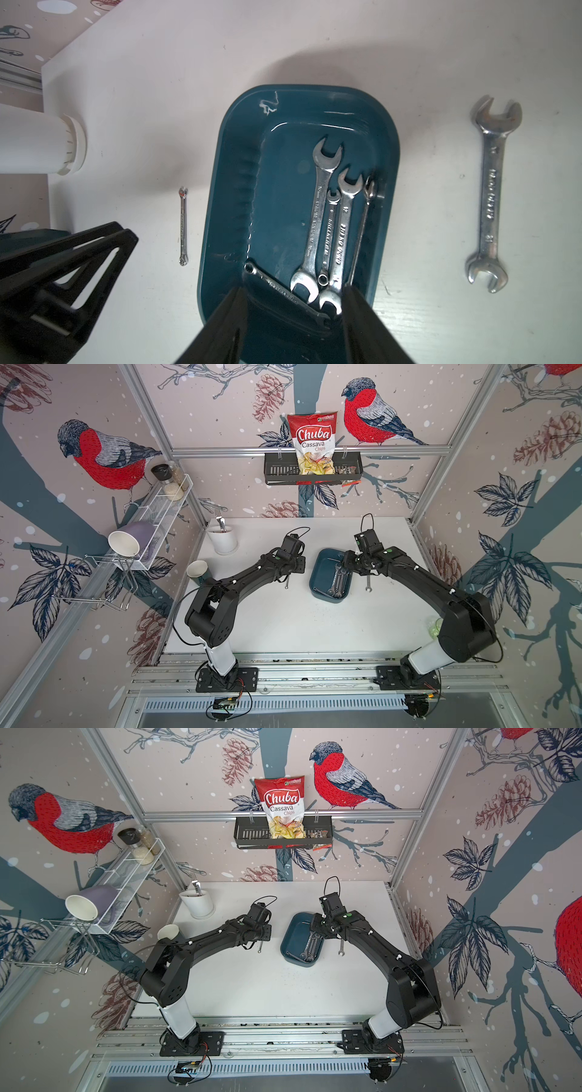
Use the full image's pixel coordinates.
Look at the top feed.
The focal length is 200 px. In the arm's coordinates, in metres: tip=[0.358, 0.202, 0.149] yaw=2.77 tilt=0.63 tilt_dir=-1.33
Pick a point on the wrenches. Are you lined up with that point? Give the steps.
Wrenches: pixel (317, 214)
Spot straight below the gripper: (340, 236)
Offset right in the image ≈ -0.025 m
Offset up in the image ≈ 0.021 m
Image right, in the arm's axes = (cos(yaw), sin(yaw)) = (cos(2.77), sin(2.77)) = (-0.932, 0.363)
Image up, in the arm's axes = (-sin(yaw), cos(yaw)) = (-0.363, -0.932)
Move = offset right × image right + offset up × image up = -0.025 × (-0.932, 0.363) + 0.021 × (-0.363, -0.932) = (0.016, -0.029) m
Goal = tip + move = (0.358, 0.202) + (0.016, -0.029) = (0.374, 0.173) m
Distance to move = √(0.016² + (-0.029)²) = 0.033 m
Lined up (within 0.02 m)? 0.033 ≥ 0.02, so no
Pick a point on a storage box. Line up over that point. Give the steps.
Storage box: pixel (233, 195)
Spot straight below the gripper: (340, 236)
Offset right in the image ≈ -0.112 m
Offset up in the image ≈ 0.040 m
Image right, in the arm's axes = (cos(yaw), sin(yaw)) = (cos(2.77), sin(2.77)) = (-0.932, 0.363)
Image up, in the arm's axes = (-sin(yaw), cos(yaw)) = (-0.363, -0.932)
Move = offset right × image right + offset up × image up = -0.112 × (-0.932, 0.363) + 0.040 × (-0.363, -0.932) = (0.090, -0.078) m
Goal = tip + move = (0.358, 0.202) + (0.090, -0.078) = (0.448, 0.124) m
Distance to move = √(0.090² + (-0.078)²) = 0.119 m
Lined up to begin with (within 0.02 m)? 0.119 ≥ 0.02, so no
